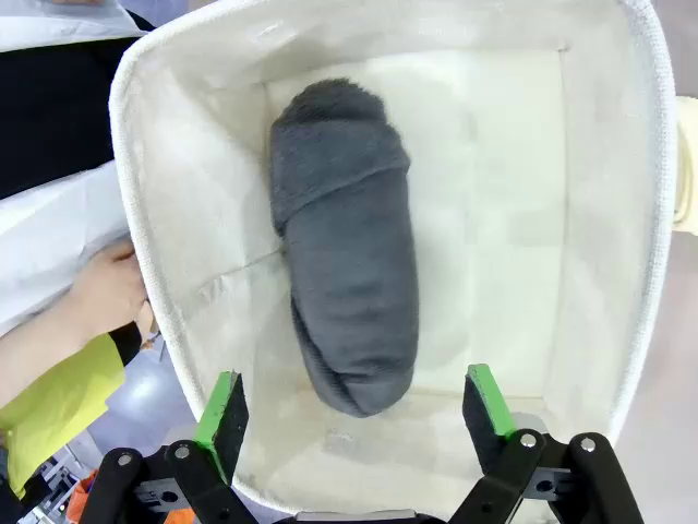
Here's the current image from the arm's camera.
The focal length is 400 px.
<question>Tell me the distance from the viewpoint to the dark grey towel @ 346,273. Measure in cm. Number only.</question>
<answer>21.6</answer>
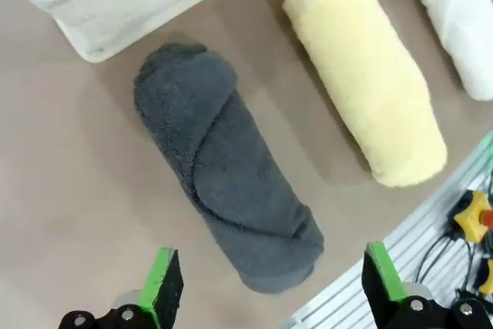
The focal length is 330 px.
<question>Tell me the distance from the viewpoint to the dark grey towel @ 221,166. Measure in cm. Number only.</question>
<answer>22.4</answer>
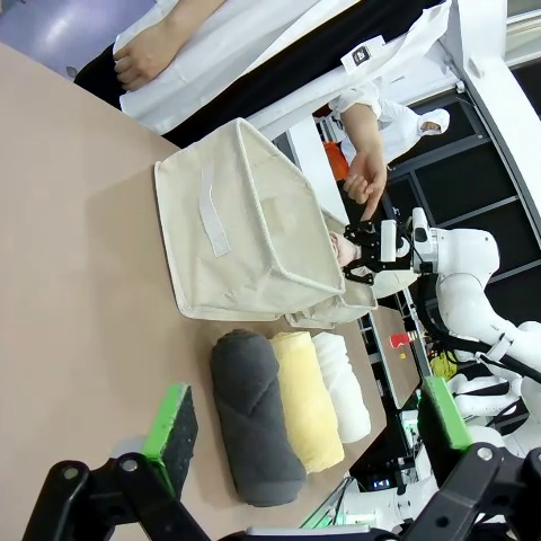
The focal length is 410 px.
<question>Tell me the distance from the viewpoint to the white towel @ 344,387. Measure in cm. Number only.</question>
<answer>73.1</answer>
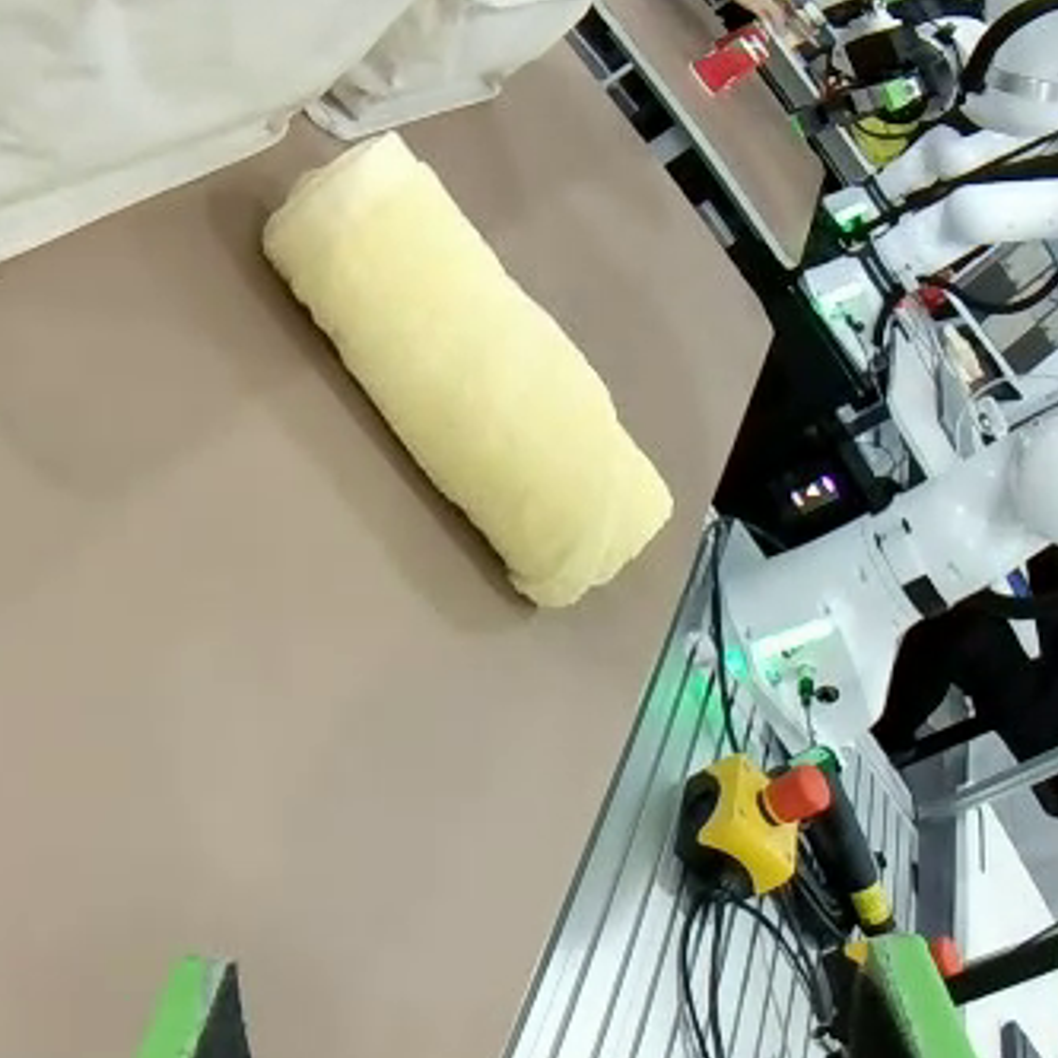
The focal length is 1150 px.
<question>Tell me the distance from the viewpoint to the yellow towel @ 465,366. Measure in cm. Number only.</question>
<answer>45.6</answer>
